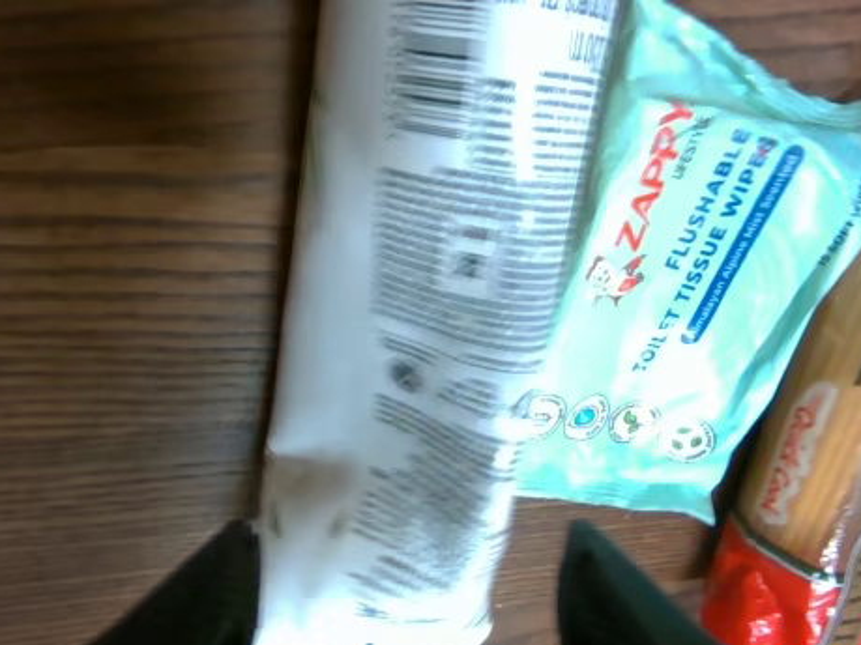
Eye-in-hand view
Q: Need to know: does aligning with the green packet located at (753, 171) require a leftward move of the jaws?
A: No.
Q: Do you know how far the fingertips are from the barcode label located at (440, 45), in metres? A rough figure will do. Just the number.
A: 0.08
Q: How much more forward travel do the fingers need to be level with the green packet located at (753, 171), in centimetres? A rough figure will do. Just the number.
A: 6
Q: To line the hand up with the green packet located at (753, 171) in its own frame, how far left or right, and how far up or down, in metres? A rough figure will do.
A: right: 0.08; up: 0.05
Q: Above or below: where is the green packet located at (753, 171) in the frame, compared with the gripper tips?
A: Above.
